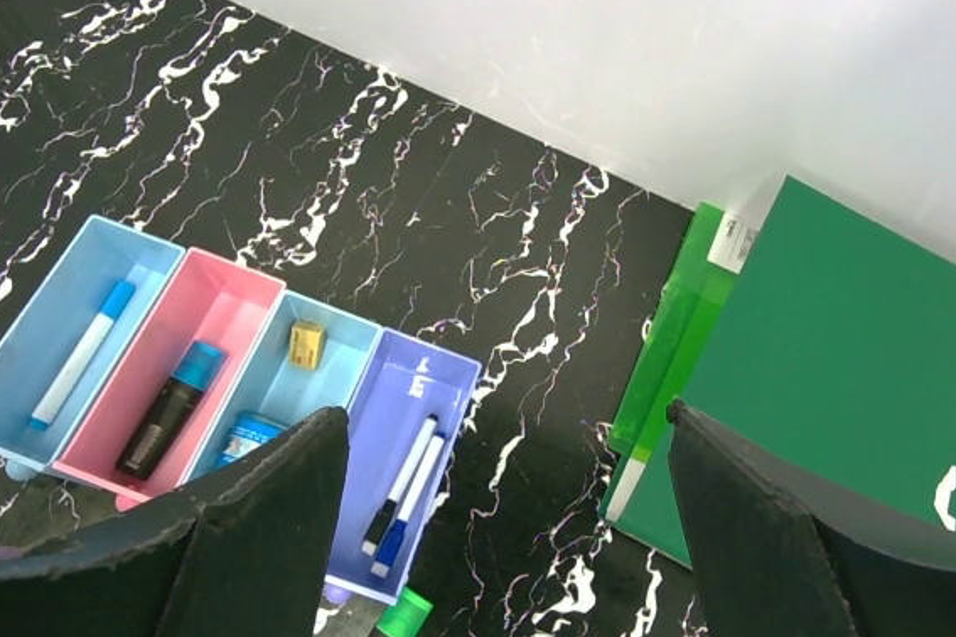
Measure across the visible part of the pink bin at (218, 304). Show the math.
Real size ≈ 17.6 cm
Opposite edges: (109, 489), (247, 269)
Size in pixels = √((247 − 109)² + (489 − 269)²) = 260 px
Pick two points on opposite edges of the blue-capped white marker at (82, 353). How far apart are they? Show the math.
Real size ≈ 12.2 cm
Opposite edges: (35, 427), (128, 283)
Size in pixels = √((128 − 35)² + (427 − 283)²) = 171 px
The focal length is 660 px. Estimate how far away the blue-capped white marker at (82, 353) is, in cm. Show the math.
Depth = focal length × real size ÷ size in pixels = 660 × 12.2 ÷ 171 = 47.1 cm
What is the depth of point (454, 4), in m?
0.521
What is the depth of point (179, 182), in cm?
55.6
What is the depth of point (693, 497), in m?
0.132
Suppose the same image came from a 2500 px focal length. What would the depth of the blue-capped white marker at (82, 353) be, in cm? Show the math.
Depth = focal length × real size ÷ size in pixels = 2500 × 12.2 ÷ 171 = 178.4 cm
